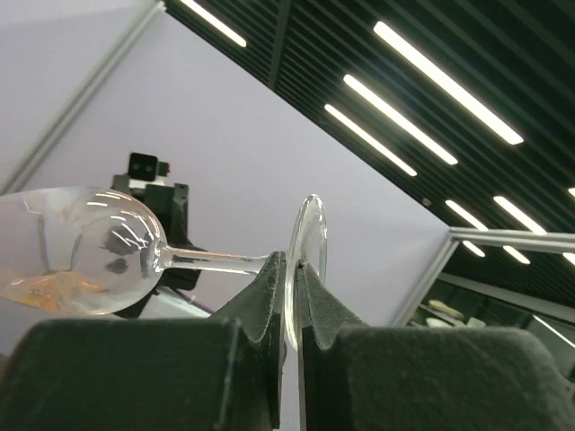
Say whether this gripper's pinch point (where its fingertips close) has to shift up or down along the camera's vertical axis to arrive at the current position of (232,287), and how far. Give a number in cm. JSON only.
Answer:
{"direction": "down", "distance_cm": 16.5}

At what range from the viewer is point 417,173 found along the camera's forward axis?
3.870 metres

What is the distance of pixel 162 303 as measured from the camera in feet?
1.766

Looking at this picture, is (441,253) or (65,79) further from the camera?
(441,253)

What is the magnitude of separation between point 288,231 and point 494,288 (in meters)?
5.166

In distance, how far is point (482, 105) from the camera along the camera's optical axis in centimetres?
230.5

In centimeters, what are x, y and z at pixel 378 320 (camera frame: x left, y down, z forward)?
(-24.4, 28.9, 99.8)

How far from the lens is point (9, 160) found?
2.613 ft

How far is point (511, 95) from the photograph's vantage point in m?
2.103

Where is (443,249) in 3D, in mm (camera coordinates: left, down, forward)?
(-435, 88, 1012)

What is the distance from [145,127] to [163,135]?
0.048 m

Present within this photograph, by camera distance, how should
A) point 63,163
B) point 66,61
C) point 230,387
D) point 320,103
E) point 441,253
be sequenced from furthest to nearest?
point 320,103
point 441,253
point 63,163
point 66,61
point 230,387

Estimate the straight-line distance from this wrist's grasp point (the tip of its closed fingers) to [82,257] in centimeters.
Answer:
9.2

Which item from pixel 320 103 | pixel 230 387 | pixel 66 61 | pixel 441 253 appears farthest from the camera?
pixel 320 103

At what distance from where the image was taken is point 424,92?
8.522 feet

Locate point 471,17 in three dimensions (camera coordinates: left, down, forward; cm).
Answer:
(-94.5, -106.8, 183.7)

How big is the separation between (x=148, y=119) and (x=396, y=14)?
6.178ft

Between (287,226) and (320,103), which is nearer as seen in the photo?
(287,226)

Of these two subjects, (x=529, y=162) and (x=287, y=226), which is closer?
(x=287, y=226)

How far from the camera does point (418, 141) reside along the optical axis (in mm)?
3270

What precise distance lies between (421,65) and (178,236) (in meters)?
2.359

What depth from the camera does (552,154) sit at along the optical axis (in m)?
2.311

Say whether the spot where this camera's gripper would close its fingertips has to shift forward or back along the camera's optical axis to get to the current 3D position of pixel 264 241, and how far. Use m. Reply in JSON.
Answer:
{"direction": "forward", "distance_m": 0.791}

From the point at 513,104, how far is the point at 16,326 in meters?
2.611

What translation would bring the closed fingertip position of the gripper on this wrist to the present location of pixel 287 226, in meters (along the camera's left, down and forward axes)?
(0.015, 0.003, 0.800)

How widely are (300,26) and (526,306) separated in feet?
14.009

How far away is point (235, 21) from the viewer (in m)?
3.444
